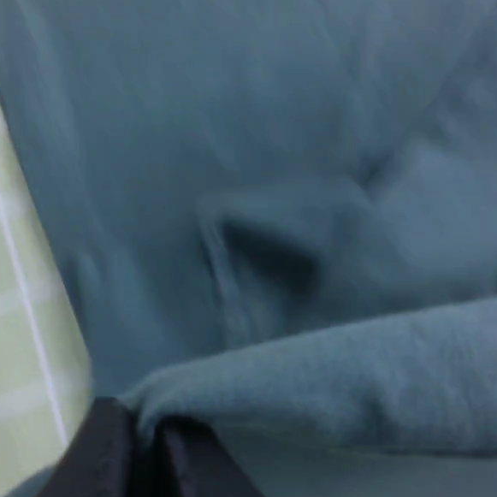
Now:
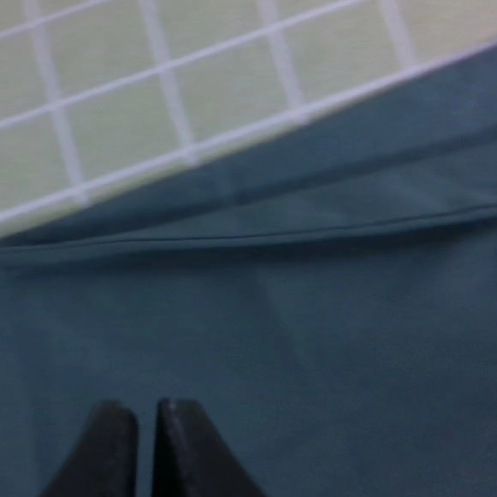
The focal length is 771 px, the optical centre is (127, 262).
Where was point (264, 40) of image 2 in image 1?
out of view
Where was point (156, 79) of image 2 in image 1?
out of view
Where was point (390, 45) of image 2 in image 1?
out of view
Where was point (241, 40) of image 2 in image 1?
out of view
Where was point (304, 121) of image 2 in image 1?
out of view
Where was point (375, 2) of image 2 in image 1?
out of view
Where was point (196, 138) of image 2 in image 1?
out of view
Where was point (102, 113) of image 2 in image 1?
out of view
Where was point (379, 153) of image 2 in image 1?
out of view
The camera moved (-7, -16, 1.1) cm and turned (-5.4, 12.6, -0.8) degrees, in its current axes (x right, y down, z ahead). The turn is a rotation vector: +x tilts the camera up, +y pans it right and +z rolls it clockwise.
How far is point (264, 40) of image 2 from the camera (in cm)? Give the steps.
In image 1: out of view, so can't triangulate
Depth by eye: about 33.1 cm
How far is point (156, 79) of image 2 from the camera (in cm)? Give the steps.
In image 1: out of view, so can't triangulate
Depth by eye: about 33.0 cm
